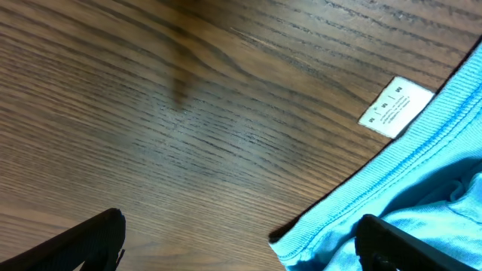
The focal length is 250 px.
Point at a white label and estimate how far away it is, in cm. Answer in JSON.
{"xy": [395, 106], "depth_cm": 11.4}
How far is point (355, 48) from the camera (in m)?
0.100
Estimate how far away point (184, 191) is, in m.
0.154
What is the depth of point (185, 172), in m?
0.145
